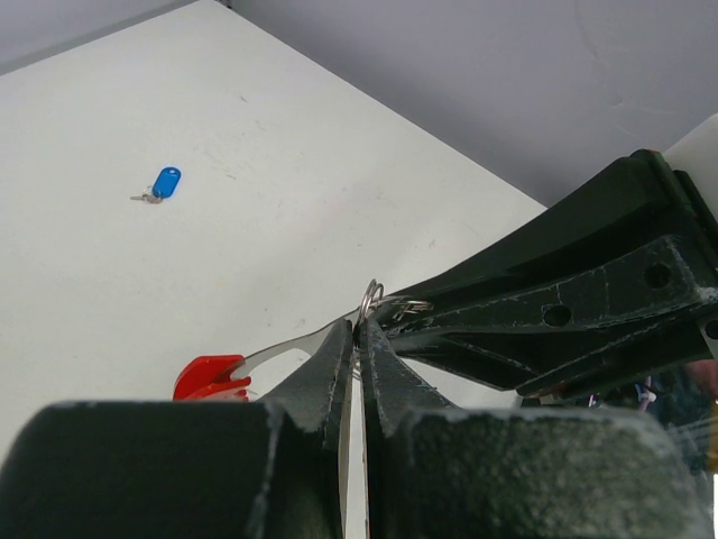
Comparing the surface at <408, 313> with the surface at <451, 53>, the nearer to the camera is the surface at <408, 313>.
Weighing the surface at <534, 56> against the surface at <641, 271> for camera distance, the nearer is the surface at <641, 271>.
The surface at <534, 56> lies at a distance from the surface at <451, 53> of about 4.7 inches.
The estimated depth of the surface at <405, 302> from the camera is 7.0 inches.
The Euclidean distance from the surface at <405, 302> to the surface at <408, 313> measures 0.2 inches.
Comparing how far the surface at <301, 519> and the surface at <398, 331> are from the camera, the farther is the surface at <398, 331>.
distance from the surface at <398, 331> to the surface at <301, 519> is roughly 5.1 inches
